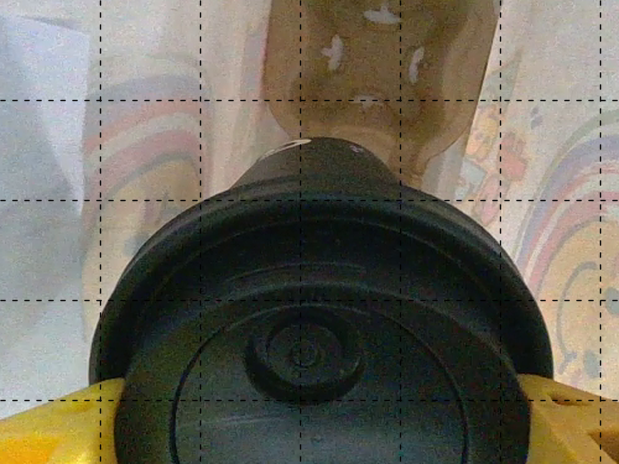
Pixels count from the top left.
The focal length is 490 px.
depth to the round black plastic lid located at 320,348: 0.08 m
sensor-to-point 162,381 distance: 0.08 m
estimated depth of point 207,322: 0.07 m
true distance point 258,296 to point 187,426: 0.03 m
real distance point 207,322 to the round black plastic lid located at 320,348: 0.02 m
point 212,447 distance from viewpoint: 0.08 m
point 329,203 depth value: 0.08 m
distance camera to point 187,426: 0.08 m
